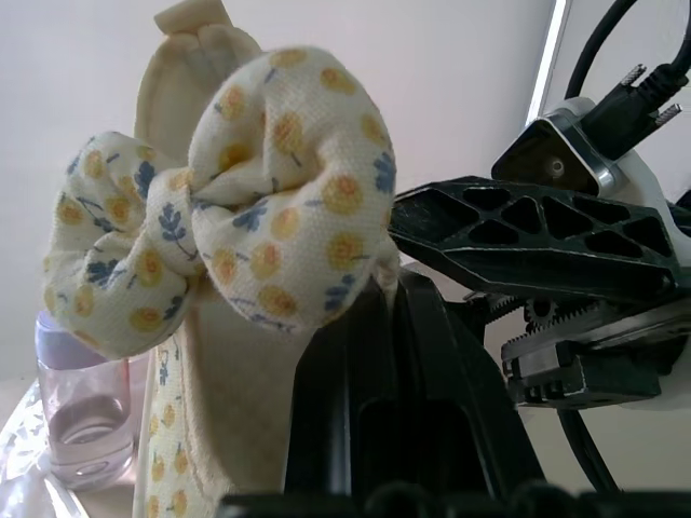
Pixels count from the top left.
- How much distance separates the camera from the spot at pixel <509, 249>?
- Around 0.086 metres.
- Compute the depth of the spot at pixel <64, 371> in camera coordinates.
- Around 0.274 metres.
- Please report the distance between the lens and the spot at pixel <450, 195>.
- Around 0.091 metres.
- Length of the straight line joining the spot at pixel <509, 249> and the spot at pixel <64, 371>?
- Around 0.298 metres.
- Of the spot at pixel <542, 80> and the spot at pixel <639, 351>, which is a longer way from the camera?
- The spot at pixel <542, 80>.
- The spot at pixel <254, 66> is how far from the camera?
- Around 0.061 metres.
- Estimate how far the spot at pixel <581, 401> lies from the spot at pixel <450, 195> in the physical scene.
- Around 0.076 metres.
